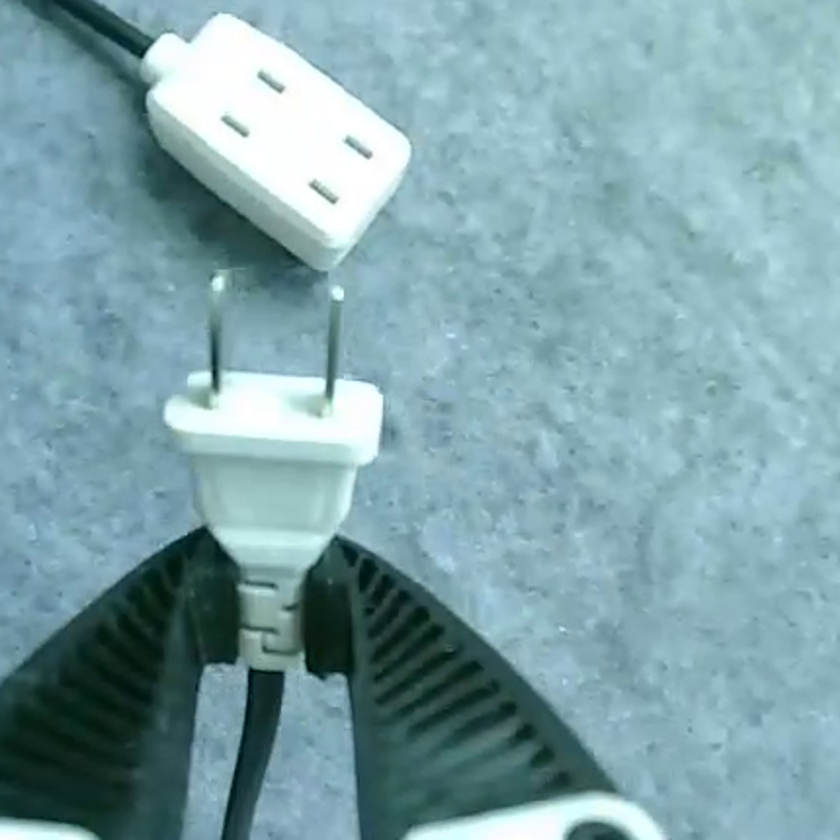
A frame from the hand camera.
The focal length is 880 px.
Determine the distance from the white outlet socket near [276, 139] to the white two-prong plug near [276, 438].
8 centimeters

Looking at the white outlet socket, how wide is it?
3 centimeters

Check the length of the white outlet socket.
6 centimeters

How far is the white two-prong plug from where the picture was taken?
11 centimeters

